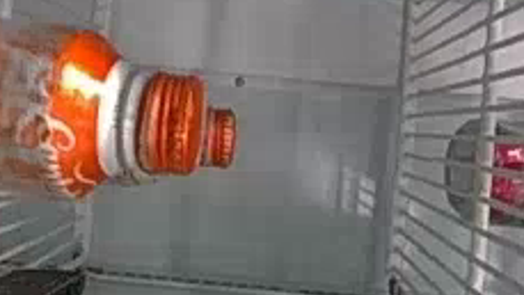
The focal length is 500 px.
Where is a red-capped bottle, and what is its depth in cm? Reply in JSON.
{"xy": [1, 106], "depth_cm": 15.9}
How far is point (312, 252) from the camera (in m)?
0.47
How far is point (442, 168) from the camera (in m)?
0.47
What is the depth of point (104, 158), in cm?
17.3
